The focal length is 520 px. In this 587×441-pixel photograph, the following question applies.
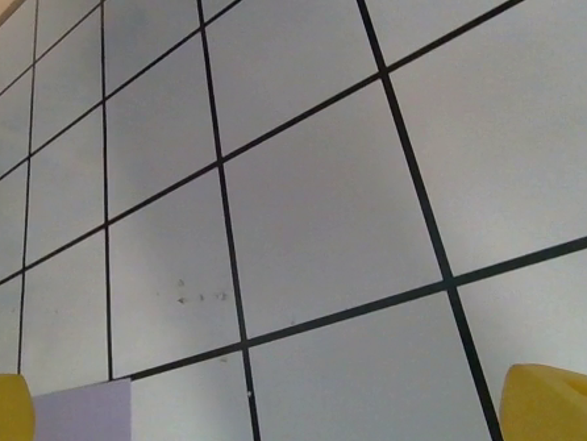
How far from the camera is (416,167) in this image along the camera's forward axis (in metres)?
0.219

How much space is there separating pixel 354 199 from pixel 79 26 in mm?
319

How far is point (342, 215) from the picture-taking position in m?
0.233

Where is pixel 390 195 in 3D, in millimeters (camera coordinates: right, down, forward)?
(40, -11, 223)

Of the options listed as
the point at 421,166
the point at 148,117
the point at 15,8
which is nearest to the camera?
the point at 421,166

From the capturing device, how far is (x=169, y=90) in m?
0.326

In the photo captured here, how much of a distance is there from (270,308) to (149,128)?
0.510 ft

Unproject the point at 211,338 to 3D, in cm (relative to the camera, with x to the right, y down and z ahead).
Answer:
(-4.1, 5.9, 25.8)

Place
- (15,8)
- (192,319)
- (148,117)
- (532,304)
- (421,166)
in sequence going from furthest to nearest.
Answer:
(15,8) > (148,117) > (192,319) > (421,166) > (532,304)

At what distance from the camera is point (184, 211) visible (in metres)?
0.291

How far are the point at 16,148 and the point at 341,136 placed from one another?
12.76 inches

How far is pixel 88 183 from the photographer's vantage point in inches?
13.91

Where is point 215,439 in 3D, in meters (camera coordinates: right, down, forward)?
(-0.037, 0.102, 0.242)

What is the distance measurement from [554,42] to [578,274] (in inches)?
3.43

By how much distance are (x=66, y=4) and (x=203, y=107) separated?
24.2 centimetres

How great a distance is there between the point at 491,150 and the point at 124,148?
234mm

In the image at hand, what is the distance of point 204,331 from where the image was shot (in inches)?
10.30

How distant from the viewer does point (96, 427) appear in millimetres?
290

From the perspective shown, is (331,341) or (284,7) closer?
(331,341)

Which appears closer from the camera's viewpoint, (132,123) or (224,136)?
(224,136)

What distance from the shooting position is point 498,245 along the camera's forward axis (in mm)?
194

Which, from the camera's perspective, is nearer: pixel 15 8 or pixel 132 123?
pixel 132 123

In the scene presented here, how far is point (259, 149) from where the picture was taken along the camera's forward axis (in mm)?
270
